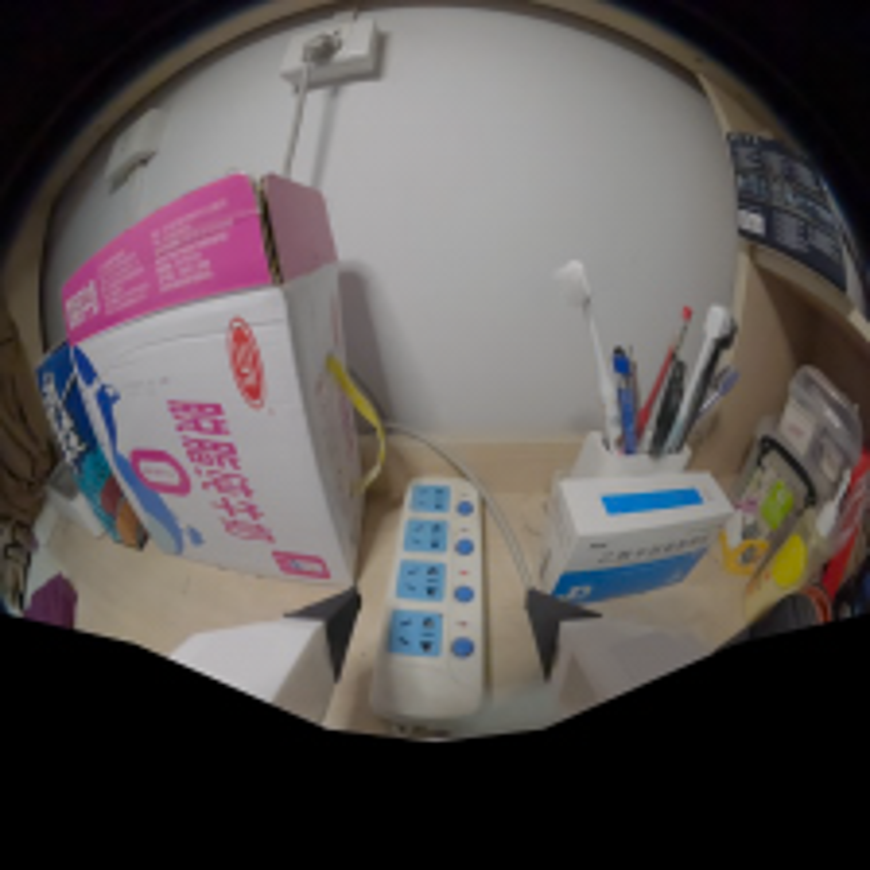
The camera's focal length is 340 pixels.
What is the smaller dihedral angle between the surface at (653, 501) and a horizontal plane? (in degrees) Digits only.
6
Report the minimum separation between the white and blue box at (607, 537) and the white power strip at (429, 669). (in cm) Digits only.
4.4
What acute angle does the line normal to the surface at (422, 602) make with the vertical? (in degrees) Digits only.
2
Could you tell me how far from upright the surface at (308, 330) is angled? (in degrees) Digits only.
0
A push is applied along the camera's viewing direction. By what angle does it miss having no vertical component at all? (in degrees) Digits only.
35
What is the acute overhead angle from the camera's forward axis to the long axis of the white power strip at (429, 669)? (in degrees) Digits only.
3
